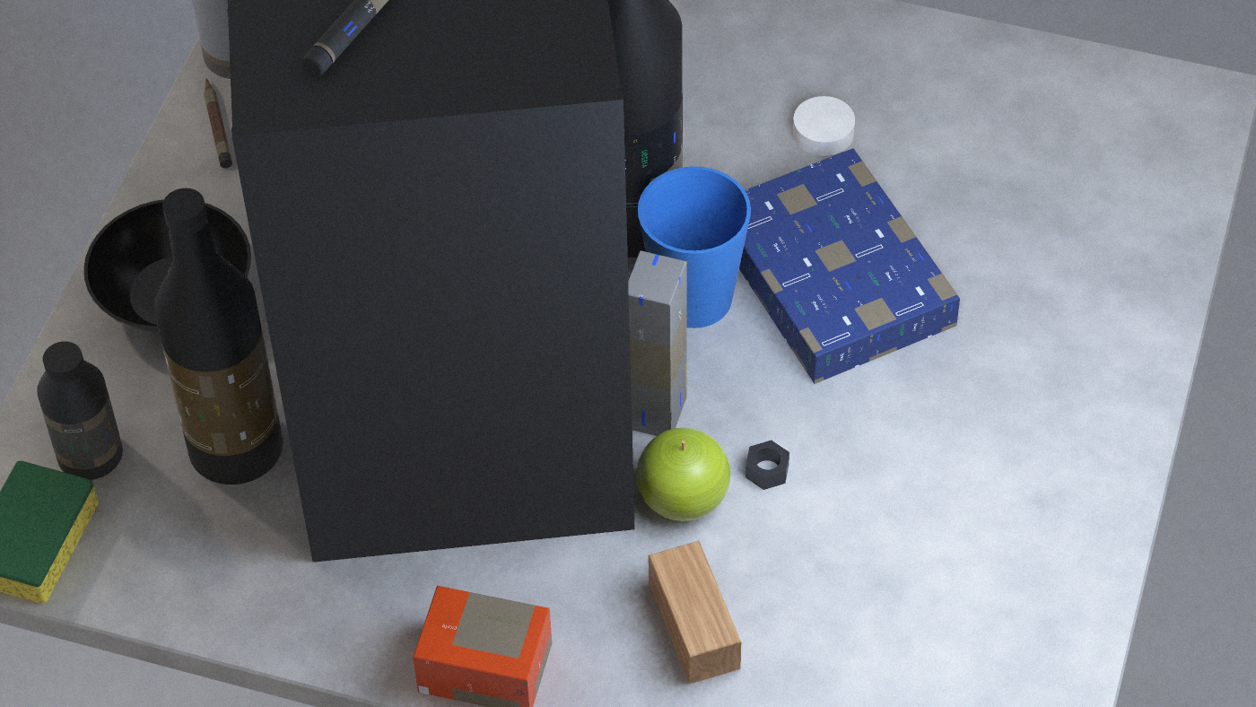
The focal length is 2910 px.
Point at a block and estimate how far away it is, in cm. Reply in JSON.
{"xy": [694, 612], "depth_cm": 218.0}
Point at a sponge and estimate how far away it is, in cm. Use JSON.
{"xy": [40, 528], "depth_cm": 224.7}
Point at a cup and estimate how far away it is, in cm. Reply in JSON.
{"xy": [698, 224], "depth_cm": 238.9}
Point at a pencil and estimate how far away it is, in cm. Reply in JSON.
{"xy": [217, 126], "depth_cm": 252.0}
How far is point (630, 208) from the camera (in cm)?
238.6
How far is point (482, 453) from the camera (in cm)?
217.0
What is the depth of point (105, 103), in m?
3.623
